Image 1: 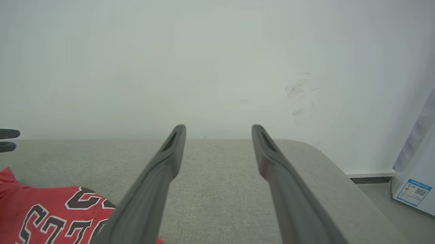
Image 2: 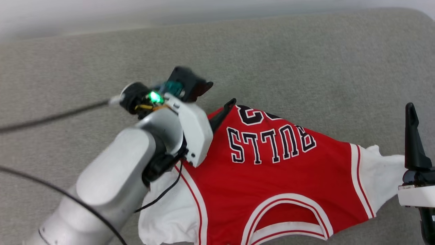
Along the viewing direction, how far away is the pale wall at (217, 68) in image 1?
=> approx. 0.57 metres
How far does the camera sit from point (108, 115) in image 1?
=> approx. 0.63 metres
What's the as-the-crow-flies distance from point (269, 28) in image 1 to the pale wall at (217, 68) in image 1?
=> approx. 0.20 metres
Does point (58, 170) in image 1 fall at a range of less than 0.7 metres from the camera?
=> yes
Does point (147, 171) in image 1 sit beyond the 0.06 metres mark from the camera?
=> yes
